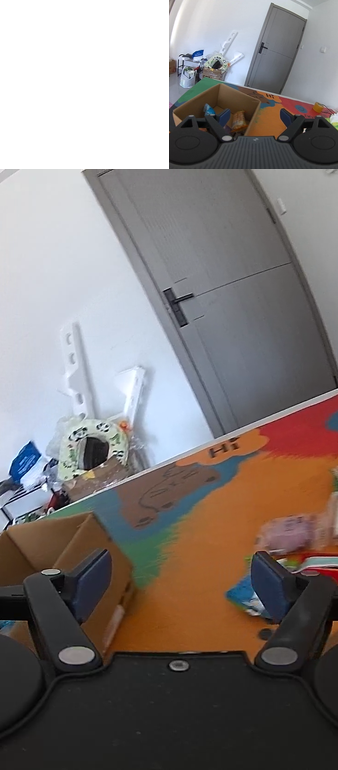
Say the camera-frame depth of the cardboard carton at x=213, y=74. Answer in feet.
5.3 feet
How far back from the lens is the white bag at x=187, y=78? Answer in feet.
4.8 feet
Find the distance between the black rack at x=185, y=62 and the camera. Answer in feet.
5.8 feet
